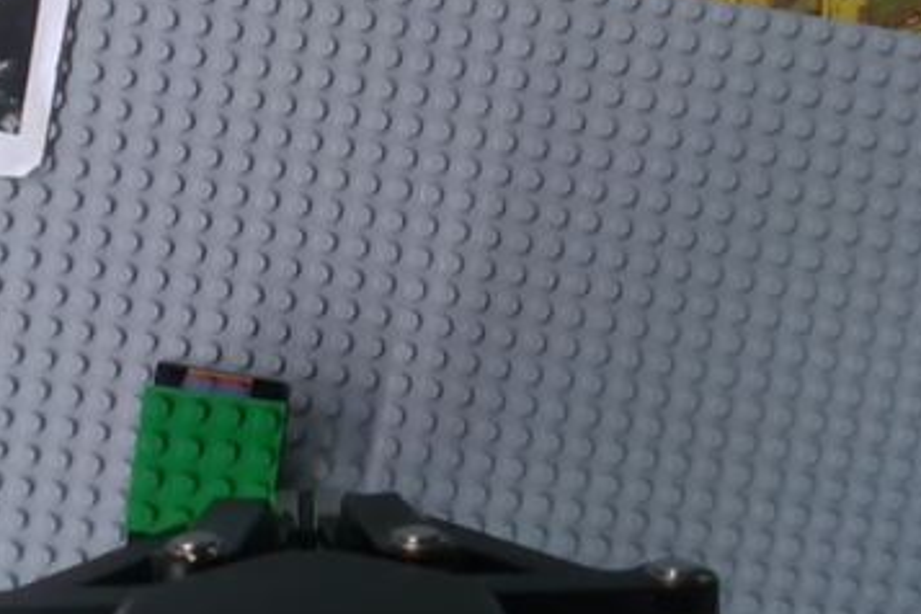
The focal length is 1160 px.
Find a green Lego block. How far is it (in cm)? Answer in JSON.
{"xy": [207, 437], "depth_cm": 26.4}
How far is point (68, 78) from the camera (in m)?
0.286
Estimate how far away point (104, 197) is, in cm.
28.6
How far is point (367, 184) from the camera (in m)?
0.287
